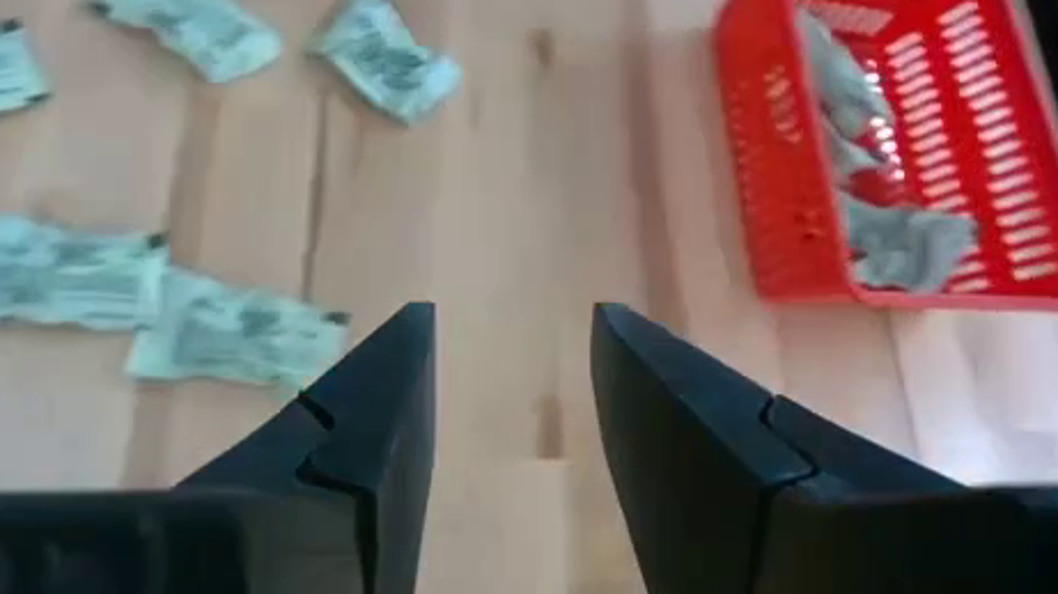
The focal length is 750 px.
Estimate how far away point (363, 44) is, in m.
0.265
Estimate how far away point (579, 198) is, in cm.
27.4
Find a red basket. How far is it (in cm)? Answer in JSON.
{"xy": [912, 118], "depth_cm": 32.2}
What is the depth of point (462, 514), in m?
0.225
